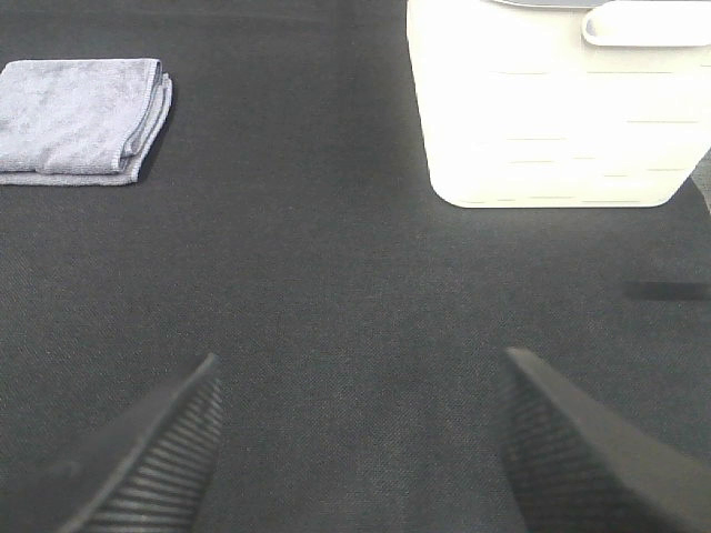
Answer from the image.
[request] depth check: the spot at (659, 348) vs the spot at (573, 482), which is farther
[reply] The spot at (659, 348)
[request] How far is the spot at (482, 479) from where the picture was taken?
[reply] Approximately 340mm
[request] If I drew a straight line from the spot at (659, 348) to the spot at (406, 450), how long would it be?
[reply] Approximately 198mm
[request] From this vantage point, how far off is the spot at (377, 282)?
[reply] Approximately 428mm
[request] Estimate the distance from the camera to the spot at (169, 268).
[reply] Approximately 434mm
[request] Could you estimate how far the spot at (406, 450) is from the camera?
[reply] Approximately 350mm
